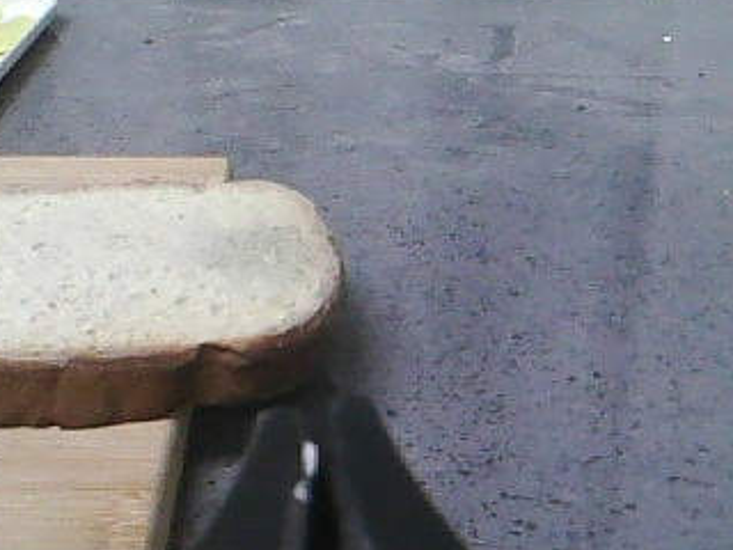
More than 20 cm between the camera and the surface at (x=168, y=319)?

Yep

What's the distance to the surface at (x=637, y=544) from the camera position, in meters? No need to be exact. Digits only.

0.26

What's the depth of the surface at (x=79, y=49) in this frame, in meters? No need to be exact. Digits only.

0.61

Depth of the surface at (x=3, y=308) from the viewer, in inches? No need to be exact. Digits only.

11

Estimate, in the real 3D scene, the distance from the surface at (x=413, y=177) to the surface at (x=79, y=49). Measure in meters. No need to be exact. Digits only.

0.26

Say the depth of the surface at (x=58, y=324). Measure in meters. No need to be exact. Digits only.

0.27

